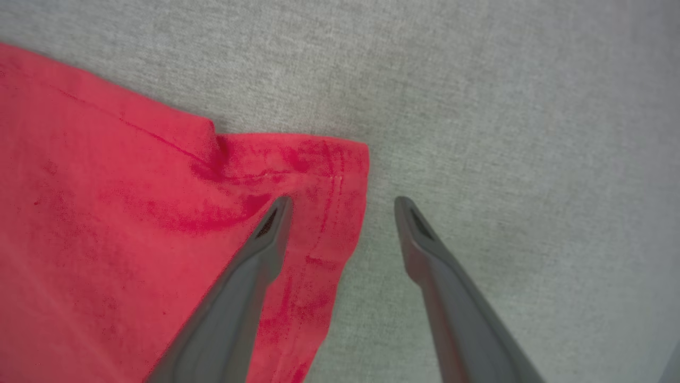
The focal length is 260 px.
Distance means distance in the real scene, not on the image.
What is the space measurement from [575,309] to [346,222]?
5.95 inches

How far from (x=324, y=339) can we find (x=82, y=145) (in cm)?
14.1

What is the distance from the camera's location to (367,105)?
0.386 feet

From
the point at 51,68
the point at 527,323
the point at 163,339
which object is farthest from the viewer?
the point at 527,323

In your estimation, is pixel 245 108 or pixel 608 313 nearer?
pixel 245 108

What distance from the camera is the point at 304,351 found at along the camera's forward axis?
131 mm

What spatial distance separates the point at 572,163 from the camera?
134mm

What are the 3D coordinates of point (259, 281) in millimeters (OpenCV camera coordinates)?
(-22, 26, 73)

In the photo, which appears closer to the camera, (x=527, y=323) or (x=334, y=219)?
(x=334, y=219)

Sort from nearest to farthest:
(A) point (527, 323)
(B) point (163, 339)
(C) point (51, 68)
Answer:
(C) point (51, 68) < (B) point (163, 339) < (A) point (527, 323)

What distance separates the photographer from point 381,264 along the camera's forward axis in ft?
0.42

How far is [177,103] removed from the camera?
109mm

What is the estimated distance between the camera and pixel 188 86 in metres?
0.11

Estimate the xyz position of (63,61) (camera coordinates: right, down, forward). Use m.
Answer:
(-0.115, -0.053, 0.102)

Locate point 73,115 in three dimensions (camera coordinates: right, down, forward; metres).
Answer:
(-0.111, -0.031, 0.104)

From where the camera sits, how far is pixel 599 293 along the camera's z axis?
0.15 m

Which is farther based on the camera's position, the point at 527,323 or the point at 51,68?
the point at 527,323

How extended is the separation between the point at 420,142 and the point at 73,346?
0.633ft

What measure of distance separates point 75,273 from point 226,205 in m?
0.08

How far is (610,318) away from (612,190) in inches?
3.32

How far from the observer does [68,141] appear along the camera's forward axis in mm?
105

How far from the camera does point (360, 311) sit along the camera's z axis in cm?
13.1

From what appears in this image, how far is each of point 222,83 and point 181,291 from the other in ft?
0.31
